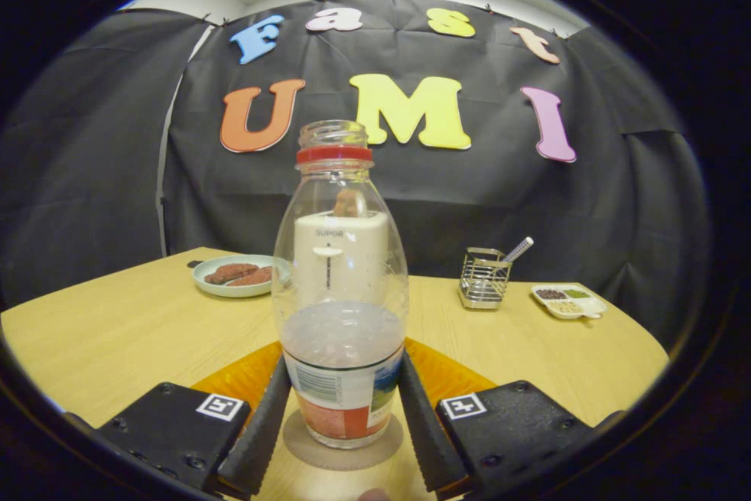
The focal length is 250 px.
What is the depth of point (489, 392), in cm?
6.6
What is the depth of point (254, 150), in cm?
70.3
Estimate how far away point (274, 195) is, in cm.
69.2
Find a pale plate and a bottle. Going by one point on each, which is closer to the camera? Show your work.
Pale plate: at (262, 261), depth: about 53.9 cm
Bottle: at (340, 297), depth: about 9.3 cm
Compare the depths: 9.3 < 53.9
Answer: bottle
